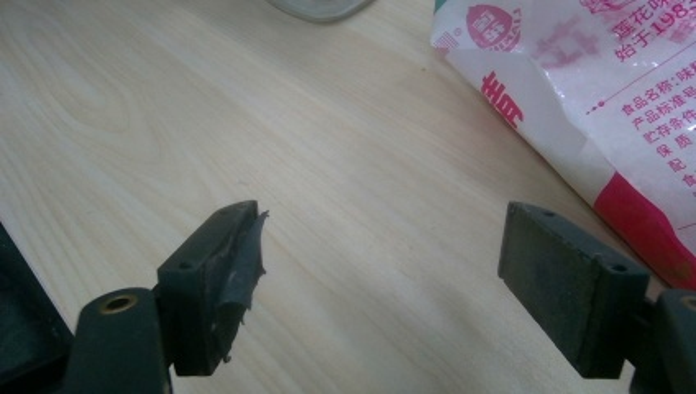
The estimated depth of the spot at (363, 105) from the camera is 17.6 centimetres.
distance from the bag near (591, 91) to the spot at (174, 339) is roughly 14.1 centimetres
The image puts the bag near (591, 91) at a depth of 12.0 centimetres.
